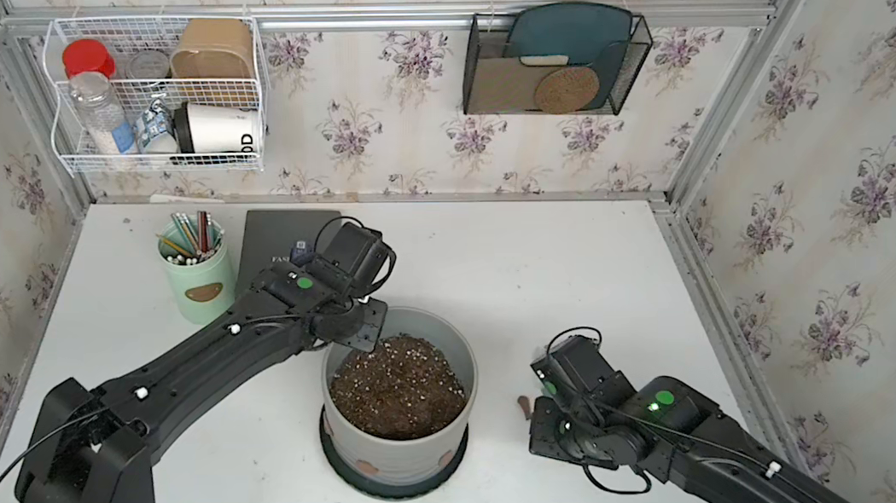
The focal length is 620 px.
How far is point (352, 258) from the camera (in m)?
0.649
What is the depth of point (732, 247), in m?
1.126
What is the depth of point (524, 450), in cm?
91.1
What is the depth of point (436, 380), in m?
0.865
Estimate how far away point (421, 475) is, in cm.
81.6
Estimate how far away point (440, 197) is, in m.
1.267
